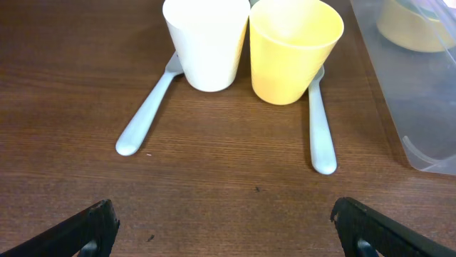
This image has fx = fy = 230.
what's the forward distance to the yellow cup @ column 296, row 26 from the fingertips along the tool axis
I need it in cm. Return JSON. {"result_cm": 17.4}
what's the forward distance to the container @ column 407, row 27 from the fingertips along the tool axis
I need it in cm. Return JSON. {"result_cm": 22.4}
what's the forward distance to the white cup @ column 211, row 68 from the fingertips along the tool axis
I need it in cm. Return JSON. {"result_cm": 15.2}
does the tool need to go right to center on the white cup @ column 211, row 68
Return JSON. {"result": false}
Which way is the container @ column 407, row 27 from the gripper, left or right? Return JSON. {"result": "right"}
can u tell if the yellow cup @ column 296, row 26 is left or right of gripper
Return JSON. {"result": "right"}
